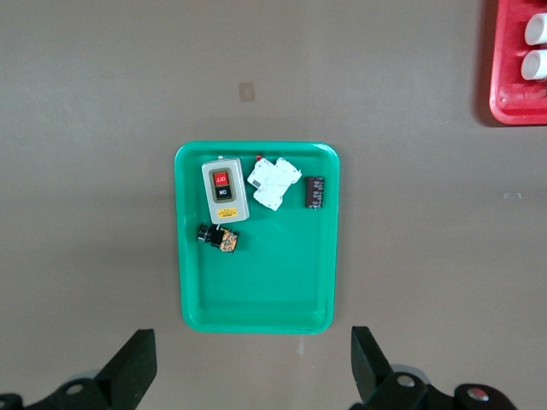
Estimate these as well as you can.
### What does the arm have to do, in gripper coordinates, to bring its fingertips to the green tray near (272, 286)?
right 0.1 inches, then down 4.5 inches, then forward 16.6 inches

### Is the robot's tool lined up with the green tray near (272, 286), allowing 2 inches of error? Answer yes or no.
no

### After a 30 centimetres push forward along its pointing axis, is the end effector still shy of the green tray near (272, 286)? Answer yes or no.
yes

